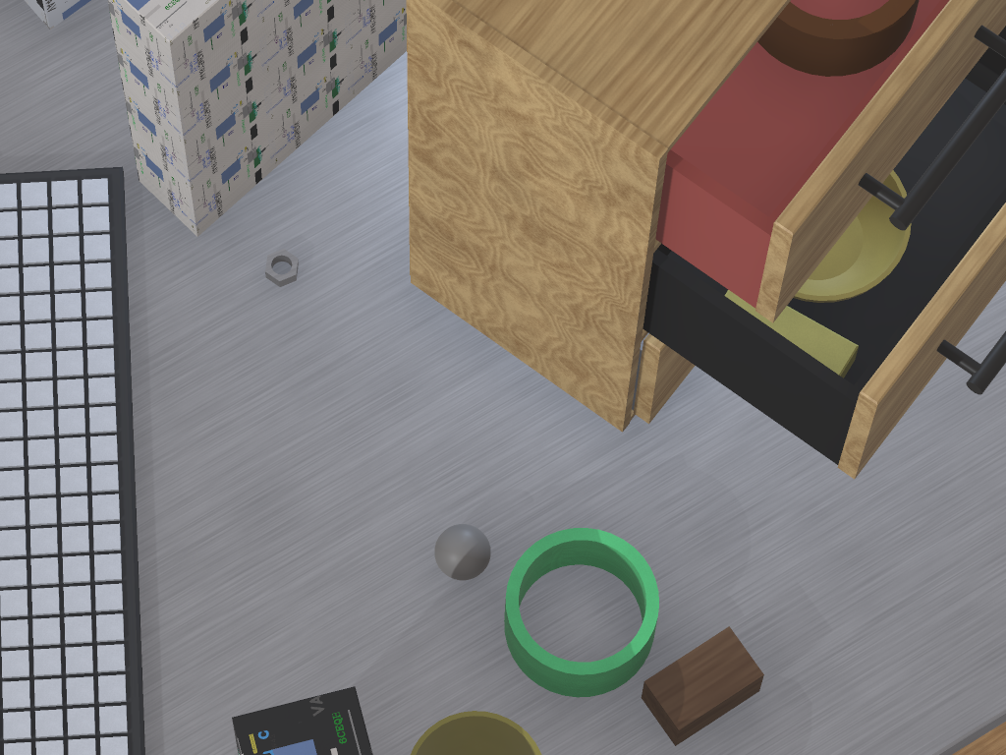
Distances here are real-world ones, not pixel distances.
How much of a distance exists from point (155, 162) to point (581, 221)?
0.349 metres

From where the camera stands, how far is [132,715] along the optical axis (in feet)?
7.612

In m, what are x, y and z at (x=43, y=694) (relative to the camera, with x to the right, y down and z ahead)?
(-0.273, 0.189, 2.320)

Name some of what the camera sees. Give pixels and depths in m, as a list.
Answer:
- nut [276, 259]: 2.433 m

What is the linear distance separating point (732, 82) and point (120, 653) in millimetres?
509

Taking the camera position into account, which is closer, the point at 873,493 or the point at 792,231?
the point at 792,231

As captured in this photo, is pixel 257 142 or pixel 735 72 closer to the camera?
pixel 735 72

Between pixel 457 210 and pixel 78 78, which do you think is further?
pixel 78 78

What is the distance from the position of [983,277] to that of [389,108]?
0.463 m

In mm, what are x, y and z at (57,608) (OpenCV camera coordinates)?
(-267, 138, 2340)

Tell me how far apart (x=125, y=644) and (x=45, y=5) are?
41.8cm

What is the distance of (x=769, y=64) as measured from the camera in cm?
218.3

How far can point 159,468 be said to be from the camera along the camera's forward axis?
239.0 centimetres

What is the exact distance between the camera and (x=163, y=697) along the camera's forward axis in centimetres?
233.9

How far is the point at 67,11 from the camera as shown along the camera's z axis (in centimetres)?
248.8

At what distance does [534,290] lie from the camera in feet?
7.543

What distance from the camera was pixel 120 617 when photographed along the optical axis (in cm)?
233.8

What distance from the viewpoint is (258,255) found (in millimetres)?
2441
